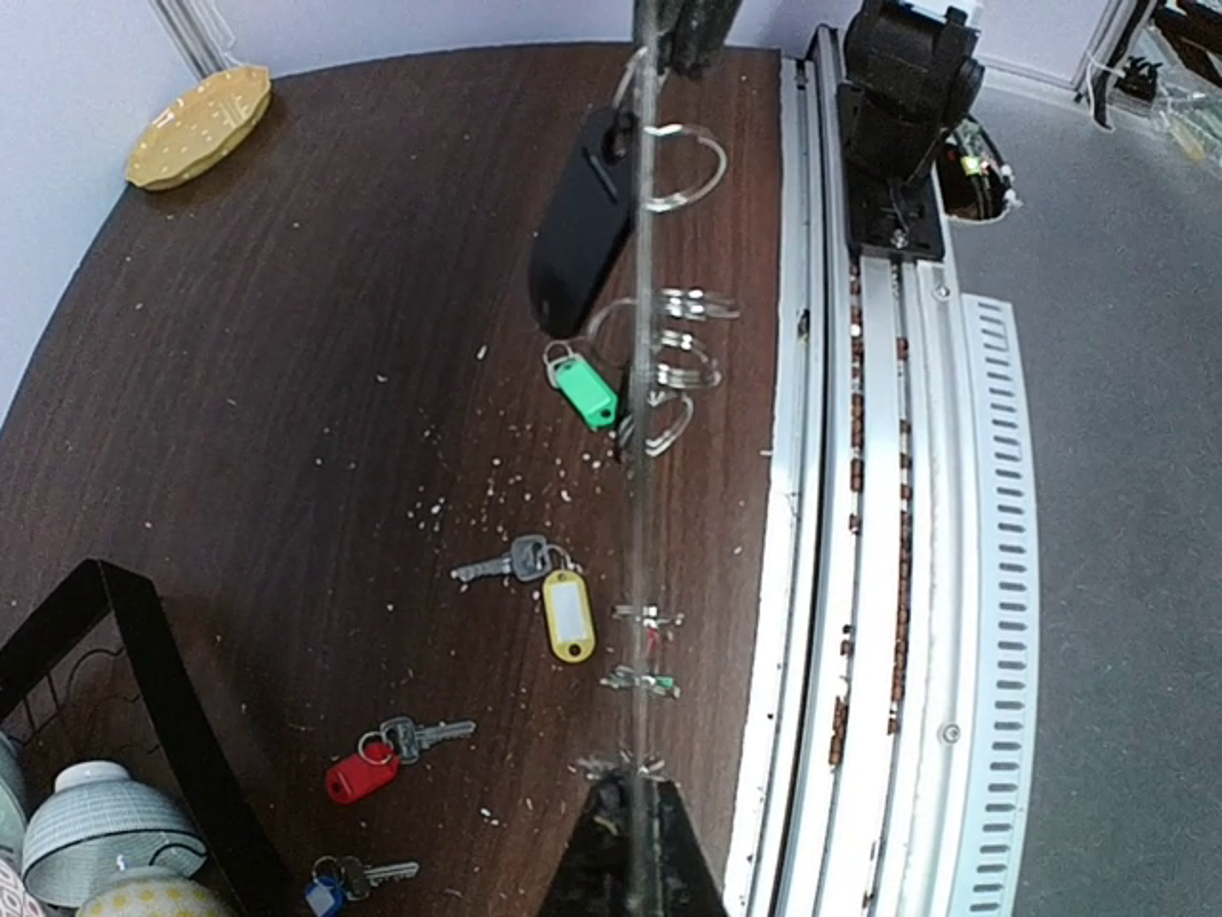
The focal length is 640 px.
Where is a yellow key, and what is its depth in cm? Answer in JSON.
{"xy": [566, 612], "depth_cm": 32.5}
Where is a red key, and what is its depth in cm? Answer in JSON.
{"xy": [363, 770], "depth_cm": 30.0}
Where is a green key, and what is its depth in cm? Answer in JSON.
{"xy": [585, 392], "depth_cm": 37.1}
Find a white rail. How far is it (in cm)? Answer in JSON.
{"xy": [871, 572], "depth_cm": 32.5}
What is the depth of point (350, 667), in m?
0.324
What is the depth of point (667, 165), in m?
0.442
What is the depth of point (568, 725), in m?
0.307
